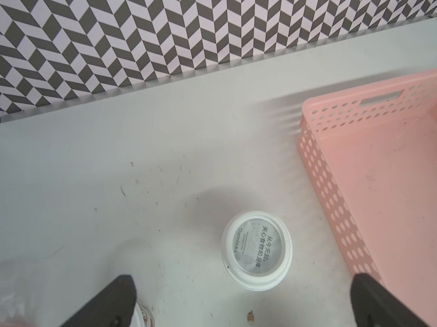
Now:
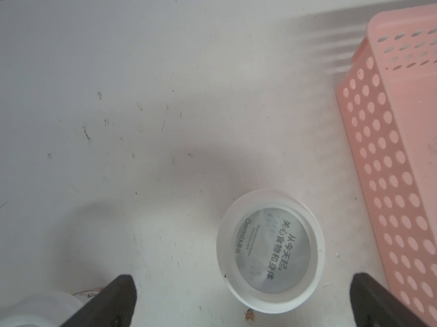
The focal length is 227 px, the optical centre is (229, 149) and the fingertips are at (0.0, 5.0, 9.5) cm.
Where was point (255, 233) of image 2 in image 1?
[246, 238]
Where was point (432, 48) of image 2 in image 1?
[351, 113]
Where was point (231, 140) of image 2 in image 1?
[226, 185]
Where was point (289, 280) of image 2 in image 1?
[270, 265]
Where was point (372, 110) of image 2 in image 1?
[315, 154]
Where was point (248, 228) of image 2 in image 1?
[241, 235]
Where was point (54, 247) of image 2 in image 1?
[97, 278]
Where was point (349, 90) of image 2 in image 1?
[302, 144]
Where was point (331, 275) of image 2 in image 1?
[309, 277]
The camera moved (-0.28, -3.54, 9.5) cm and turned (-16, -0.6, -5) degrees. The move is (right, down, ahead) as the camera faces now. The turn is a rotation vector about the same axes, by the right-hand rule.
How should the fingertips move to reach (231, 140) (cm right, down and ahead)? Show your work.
Same point in image 1: (226, 185)
Lens distortion: small, but non-square pixels can throw off triangulation
Estimated depth ~ 24.0 cm
Right of the camera = (x - centre x) * depth / focal length = (231 - 229) * 24.0 / 227 = 0.2 cm
Down from the camera = (y - centre y) * depth / focal length = (140 - 149) * 24.0 / 227 = -1.0 cm
Offset = (right, down, depth) - fingertips = (0.2, -1.0, 24.0) - (0.0, 5.0, 9.5) = (0.2, -6.0, 14.5) cm
Between the fingers? no
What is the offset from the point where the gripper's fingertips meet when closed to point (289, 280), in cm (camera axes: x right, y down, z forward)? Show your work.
Same point in image 1: (270, 265)
Lens distortion: small
With the camera's turn undone = (270, 265) rotated by (16, 0.6, 5) degrees = (262, 196)
Parallax in y = 196 - 280 = -84 px
Pixels from centre = 196 - 149 = 47 px
Depth = (focal length * move down - pixels from centre * move ahead) / parallax = (227 * (-3.54) - 47 * 9.5) / (-84) = (-803.58 - 446.5) / (-84) = -1250.08 / (-84) = 14.9 cm
Right of the camera ~ 3.9 cm
Down from the camera ~ 8.1 cm
Offset = (right, down, depth) - fingertips = (3.9, 8.1, 14.9) - (0.0, 5.0, 9.5) = (3.9, 3.1, 5.4) cm
Between the fingers? no
